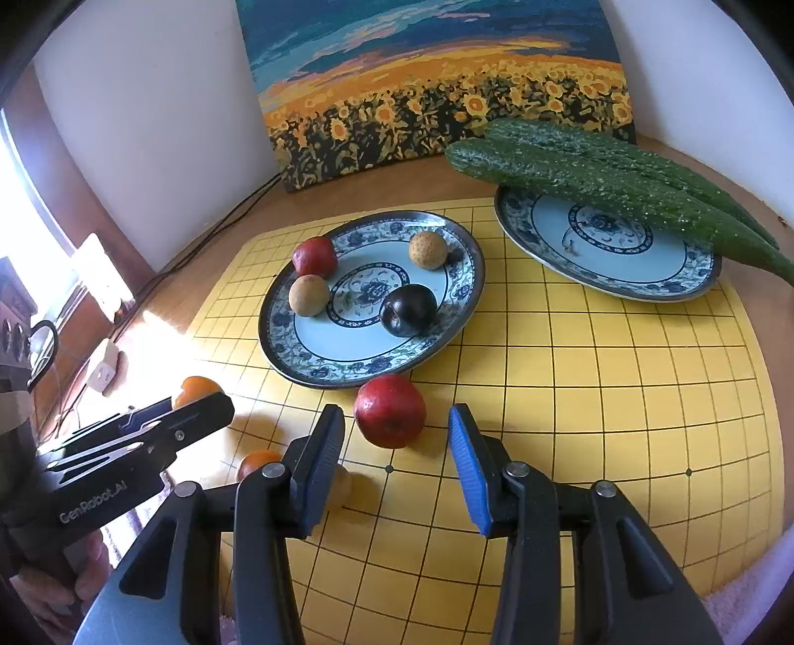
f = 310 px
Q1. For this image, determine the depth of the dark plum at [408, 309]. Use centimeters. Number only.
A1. 14.3

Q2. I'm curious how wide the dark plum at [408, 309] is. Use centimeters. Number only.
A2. 3.0

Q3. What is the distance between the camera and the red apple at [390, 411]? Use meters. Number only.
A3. 0.114

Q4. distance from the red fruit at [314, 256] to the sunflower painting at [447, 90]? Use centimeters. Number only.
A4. 27.4

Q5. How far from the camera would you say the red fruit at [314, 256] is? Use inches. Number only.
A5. 7.7

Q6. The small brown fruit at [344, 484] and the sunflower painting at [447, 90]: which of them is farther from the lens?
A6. sunflower painting

